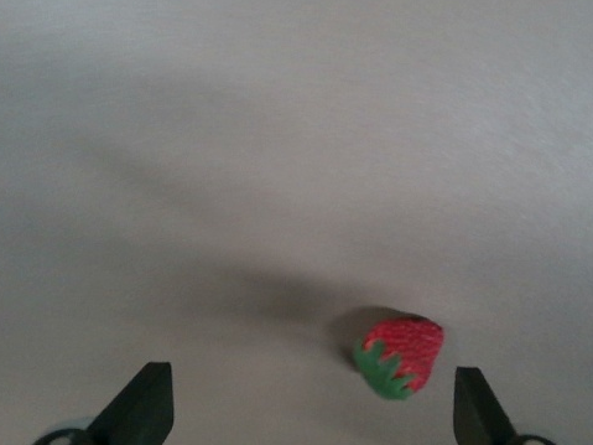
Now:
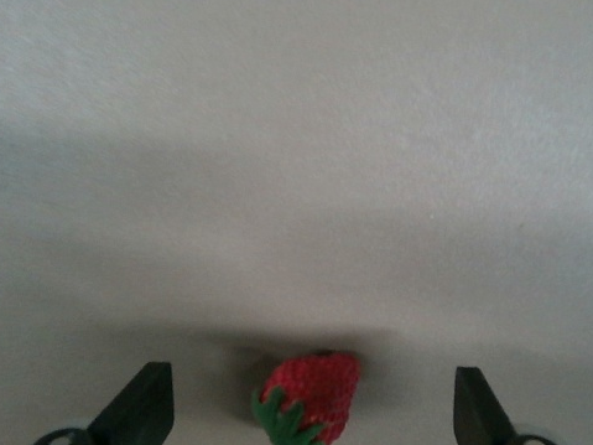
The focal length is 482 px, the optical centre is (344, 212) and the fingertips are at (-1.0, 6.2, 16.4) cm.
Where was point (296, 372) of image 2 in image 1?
[393, 330]
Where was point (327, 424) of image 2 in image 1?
[416, 376]
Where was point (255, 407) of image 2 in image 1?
[357, 353]
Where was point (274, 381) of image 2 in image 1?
[375, 335]
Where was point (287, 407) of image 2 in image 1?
[387, 357]
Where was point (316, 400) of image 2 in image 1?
[411, 355]
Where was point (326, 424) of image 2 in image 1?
[415, 375]
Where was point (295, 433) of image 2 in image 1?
[391, 379]
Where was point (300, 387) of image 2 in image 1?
[397, 342]
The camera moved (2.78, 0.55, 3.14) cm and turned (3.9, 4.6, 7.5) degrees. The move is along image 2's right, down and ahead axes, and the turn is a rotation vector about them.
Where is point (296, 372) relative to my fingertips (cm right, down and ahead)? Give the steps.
Match in image 1: (393, 330)
Lens distortion: small
With the camera's turn undone = (393, 330) rotated by (-3.9, -4.6, -7.5) degrees = (372, 359)
Disparity in x = 372 - 296 = 76 px
Pixels from centre = 372 - 344 = 28 px
Depth = (focal length * move right - pixels from centre * move ahead) / disparity = (482 * 2.78 - 28 * 3.14) / 76 = (1339.96 - 87.92) / 76 = 1252.04 / 76 = 16.5 cm
Right of the camera = (x - centre x) * depth / focal length = (296 - 344) * 16.5 / 482 = -1.6 cm
Down from the camera = (y - centre y) * depth / focal length = (372 - 212) * 16.5 / 482 = 5.5 cm
From the fingertips = (right, down, depth) - fingertips = (-1.6, 5.5, 16.5) - (-1.0, 6.2, 16.4) = (-0.6, -0.7, 0.1) cm
Between the fingers? yes
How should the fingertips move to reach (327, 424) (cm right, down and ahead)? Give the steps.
Match in image 1: (416, 376)
Lens distortion: small
With the camera's turn undone = (416, 376) rotated by (-3.9, -4.6, -7.5) degrees = (401, 403)
Disparity in x = 401 - 327 = 74 px
Pixels from centre = 401 - 344 = 57 px
Depth = (focal length * move right - pixels from centre * move ahead) / disparity = (482 * 2.78 - 57 * 3.14) / 74 = (1339.96 - 178.98) / 74 = 1160.98 / 74 = 15.7 cm
Right of the camera = (x - centre x) * depth / focal length = (327 - 344) * 15.7 / 482 = -0.6 cm
Down from the camera = (y - centre y) * depth / focal length = (424 - 212) * 15.7 / 482 = 6.9 cm
From the fingertips = (right, down, depth) - fingertips = (-0.6, 6.9, 15.7) - (-1.0, 6.2, 16.4) = (0.4, 0.7, -0.7) cm
Between the fingers? yes
